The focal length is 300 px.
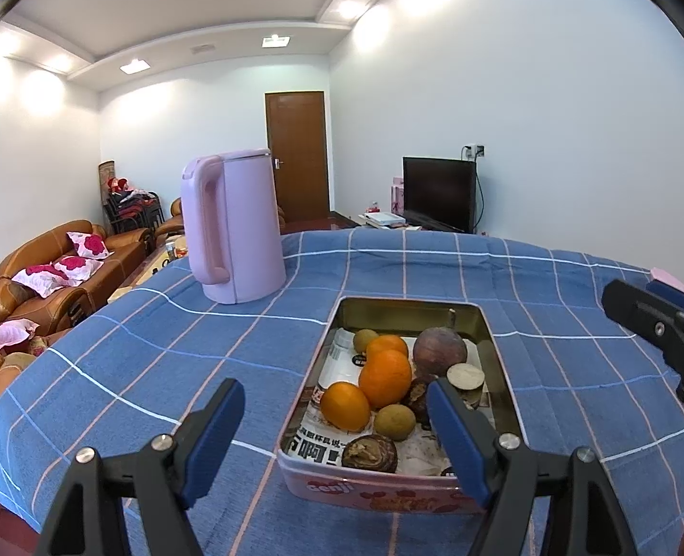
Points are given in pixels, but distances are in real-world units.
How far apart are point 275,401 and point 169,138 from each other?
4.41 metres

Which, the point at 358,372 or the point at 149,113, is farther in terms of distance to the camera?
the point at 149,113

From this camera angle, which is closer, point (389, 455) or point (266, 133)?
point (389, 455)

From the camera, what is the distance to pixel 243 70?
10.828 ft

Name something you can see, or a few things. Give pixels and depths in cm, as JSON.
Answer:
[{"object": "pink kettle", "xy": [232, 227], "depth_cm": 36.4}, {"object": "blue checked tablecloth", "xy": [127, 361], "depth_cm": 25.7}, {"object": "dark purple round fruit", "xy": [440, 351], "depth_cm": 22.7}, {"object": "brown dried fruit", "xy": [371, 452], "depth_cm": 15.6}, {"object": "pink tin", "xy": [381, 493], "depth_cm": 12.5}]

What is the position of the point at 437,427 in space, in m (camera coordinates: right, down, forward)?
(0.035, 0.053, 0.092)

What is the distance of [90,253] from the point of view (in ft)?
6.49

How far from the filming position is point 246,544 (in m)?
0.11

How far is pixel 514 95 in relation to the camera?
113.6 cm

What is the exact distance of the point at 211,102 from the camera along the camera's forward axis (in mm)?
3324

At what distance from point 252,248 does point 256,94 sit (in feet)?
13.84

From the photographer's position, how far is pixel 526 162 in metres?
1.22

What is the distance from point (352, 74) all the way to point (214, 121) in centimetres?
198.6

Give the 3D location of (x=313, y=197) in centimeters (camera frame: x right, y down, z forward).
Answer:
(-42.0, -123.4, 434.1)

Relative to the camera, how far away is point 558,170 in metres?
1.03

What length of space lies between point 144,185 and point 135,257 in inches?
66.73

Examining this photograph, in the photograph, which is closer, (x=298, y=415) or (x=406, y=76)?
(x=298, y=415)

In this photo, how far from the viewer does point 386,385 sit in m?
0.20
